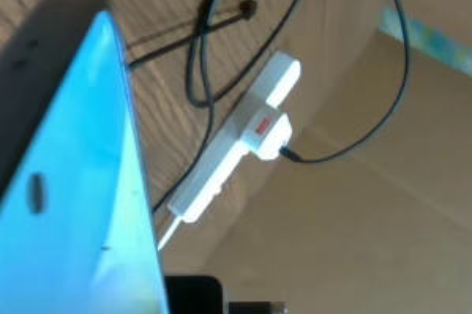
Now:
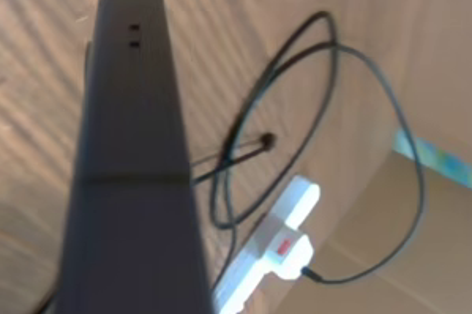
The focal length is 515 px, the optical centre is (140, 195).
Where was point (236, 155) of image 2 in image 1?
[212, 21]
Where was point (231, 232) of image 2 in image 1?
[208, 111]
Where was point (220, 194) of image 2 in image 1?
[196, 67]
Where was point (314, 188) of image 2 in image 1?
[296, 65]
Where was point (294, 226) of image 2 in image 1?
[274, 105]
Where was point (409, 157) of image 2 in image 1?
[396, 36]
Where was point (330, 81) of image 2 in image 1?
out of view
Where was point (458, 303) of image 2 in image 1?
[433, 184]
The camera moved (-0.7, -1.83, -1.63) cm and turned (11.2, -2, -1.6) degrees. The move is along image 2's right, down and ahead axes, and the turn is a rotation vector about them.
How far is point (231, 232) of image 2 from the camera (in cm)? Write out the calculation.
Same point in image 1: (208, 111)
Lens distortion: small
Corrected for the turn = (208, 111) rotated by (-11.2, 2, 1.6) degrees = (226, 214)
Parallax in y = 214 - 232 = -18 px
Pixels from centre = 214 - 195 = 19 px
Depth = (focal length * move down - pixels from centre * move ahead) / parallax = (515 * (-1.83) - 19 * (-1.63)) / (-18) = (-942.45 - (-30.97)) / (-18) = -911.48 / (-18) = 50.6 cm
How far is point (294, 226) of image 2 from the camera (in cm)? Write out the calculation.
Same point in image 1: (274, 105)
Lens distortion: small
Corrected for the turn = (274, 105) rotated by (-11.2, 2, 1.6) degrees = (292, 210)
Parallax in y = 210 - 226 = -16 px
Pixels from centre = 210 - 195 = 15 px
Depth = (focal length * move down - pixels from centre * move ahead) / parallax = (515 * (-1.83) - 15 * (-1.63)) / (-16) = (-942.45 - (-24.45)) / (-16) = -918 / (-16) = 57.4 cm
